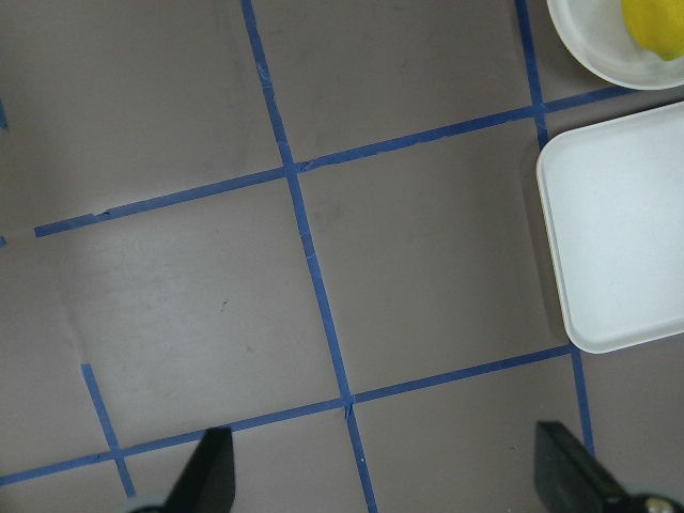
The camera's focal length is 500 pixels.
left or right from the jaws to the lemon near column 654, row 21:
right
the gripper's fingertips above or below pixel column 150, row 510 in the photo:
above
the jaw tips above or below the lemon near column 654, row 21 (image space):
below
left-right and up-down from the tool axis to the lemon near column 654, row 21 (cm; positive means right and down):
[24.8, -22.5]
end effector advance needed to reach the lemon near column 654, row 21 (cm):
28.1
